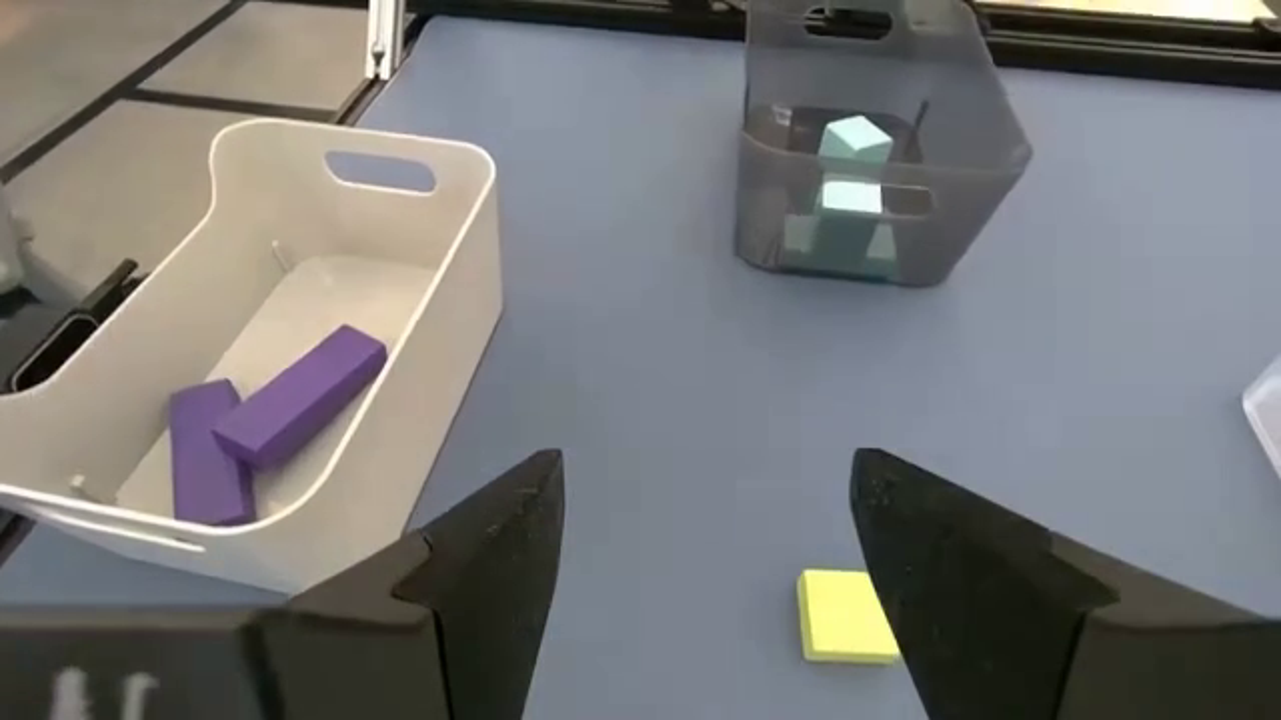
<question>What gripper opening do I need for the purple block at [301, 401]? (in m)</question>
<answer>0.030 m</answer>
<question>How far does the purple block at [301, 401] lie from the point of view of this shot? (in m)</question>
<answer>0.274 m</answer>
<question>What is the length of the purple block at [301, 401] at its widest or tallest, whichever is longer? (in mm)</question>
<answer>75 mm</answer>
